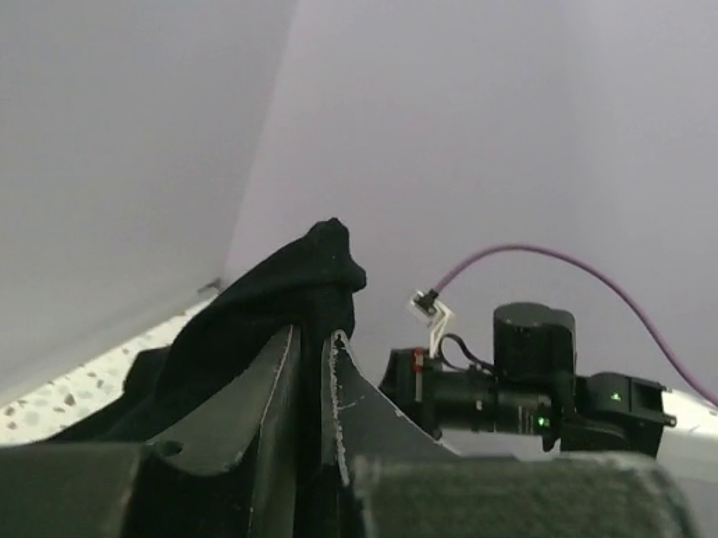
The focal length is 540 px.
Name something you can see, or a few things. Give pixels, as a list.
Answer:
- cable [541, 249]

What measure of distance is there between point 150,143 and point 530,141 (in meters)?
0.514

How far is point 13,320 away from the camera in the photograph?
642 mm

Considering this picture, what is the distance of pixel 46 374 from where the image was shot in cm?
71.0

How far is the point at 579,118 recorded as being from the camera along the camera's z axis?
714 millimetres

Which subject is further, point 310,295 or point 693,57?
point 693,57

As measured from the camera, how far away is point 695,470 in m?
0.448

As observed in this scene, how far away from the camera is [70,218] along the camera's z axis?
64.4cm

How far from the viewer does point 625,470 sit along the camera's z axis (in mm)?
35

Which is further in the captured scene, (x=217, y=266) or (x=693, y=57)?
(x=217, y=266)

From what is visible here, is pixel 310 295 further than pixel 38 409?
No

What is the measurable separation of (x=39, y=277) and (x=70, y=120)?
202 millimetres

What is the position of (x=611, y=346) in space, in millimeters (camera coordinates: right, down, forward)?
(357, 110, 781)

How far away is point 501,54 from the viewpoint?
73.1 cm

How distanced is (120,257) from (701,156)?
77.7 cm

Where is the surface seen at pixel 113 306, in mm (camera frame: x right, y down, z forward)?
(-368, 56, 801)

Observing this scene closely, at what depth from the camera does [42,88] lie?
0.525 meters

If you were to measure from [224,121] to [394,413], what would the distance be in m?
0.799
